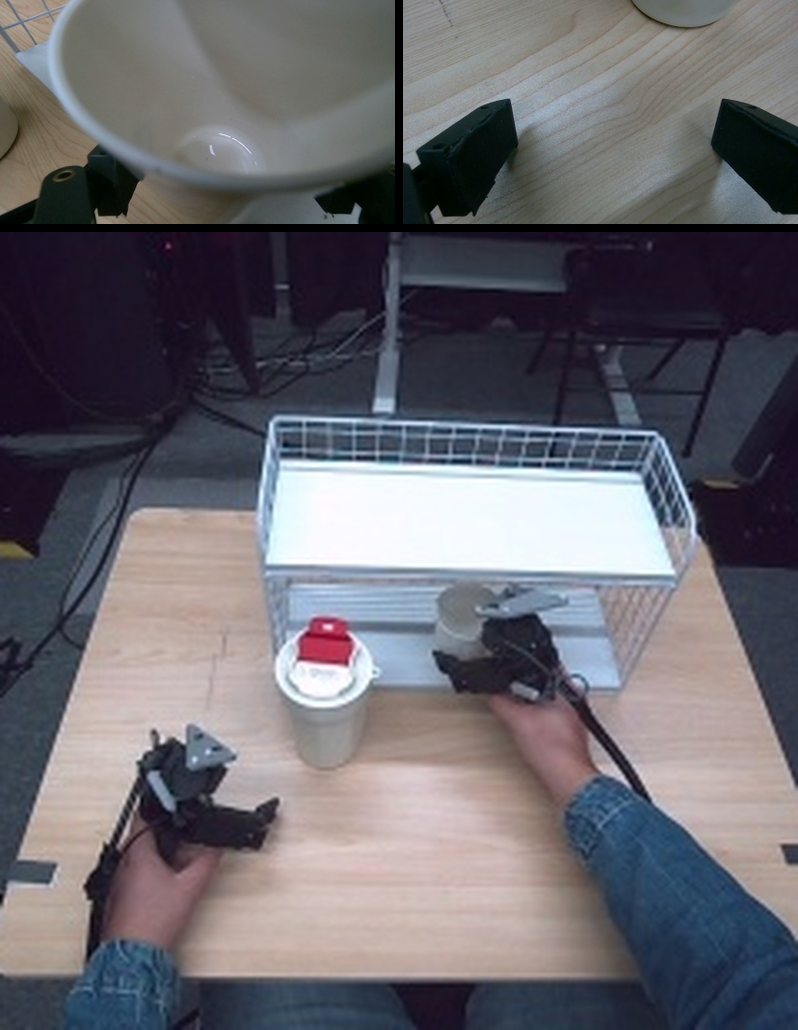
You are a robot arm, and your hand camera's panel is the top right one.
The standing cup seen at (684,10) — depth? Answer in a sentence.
The distance between the lens and the standing cup seen at (684,10) is 11 centimeters.
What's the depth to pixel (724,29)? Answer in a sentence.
By my estimate, pixel (724,29) is 13 centimeters from the camera.
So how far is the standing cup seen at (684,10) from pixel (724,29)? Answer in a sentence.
A straight line from the standing cup seen at (684,10) to pixel (724,29) would be 3 centimeters long.
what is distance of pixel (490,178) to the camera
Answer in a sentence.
The camera sees pixel (490,178) at a depth of 7 centimeters.
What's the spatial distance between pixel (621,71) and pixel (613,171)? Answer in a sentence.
The distance from pixel (621,71) to pixel (613,171) is 5 centimeters.
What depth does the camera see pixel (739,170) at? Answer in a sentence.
In this image, the depth of pixel (739,170) is roughly 7 centimeters.
